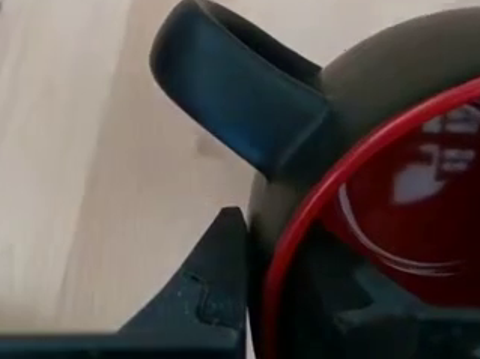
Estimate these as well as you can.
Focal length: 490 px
What would you say the width of the handle at x=229, y=75 is? [centimeters]
Answer:
3
If you stretched a string from the red-lined mug at x=474, y=146 straight to the handle at x=229, y=75, how long would it be? [centimeters]
Answer:
8
